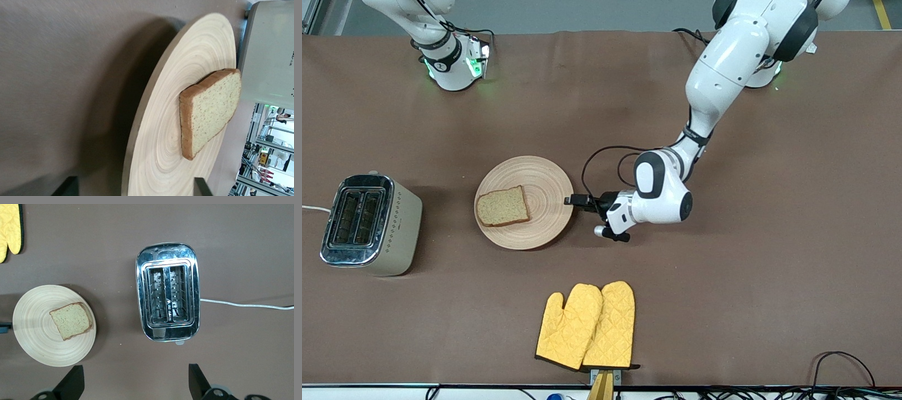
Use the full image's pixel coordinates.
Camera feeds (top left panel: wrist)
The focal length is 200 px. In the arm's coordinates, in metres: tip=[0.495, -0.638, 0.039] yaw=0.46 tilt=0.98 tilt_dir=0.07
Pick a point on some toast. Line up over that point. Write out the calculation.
Toast: at (209, 111)
Spot straight below the gripper: (130, 186)
Error right in the image ≈ 0.165 m
Error up in the image ≈ 0.011 m
Image right, in the arm's axes = (cos(yaw), sin(yaw)) = (cos(0.46), sin(0.46)) = (0.896, 0.444)
Image up, in the arm's axes = (-sin(yaw), cos(yaw)) = (-0.444, 0.896)
Move = error right × image right + error up × image up = 0.165 × (0.896, 0.444) + 0.011 × (-0.444, 0.896) = (0.143, 0.083) m
New position = tip + move = (0.495, -0.638) + (0.143, 0.083) = (0.638, -0.555) m
Distance to move = √(0.143² + 0.083²) = 0.165 m
Lined up already (within 0.02 m)? 0.165 ≥ 0.02, so no
